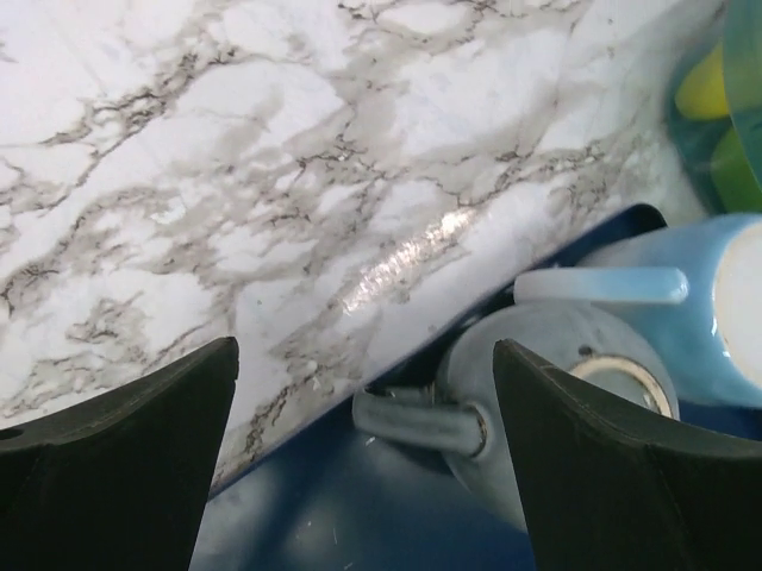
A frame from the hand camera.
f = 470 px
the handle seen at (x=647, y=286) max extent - 0.07 metres
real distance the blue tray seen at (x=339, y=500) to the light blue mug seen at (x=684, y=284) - 0.18 metres
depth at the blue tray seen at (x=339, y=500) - 0.23 metres
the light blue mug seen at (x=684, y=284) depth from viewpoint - 0.18 metres
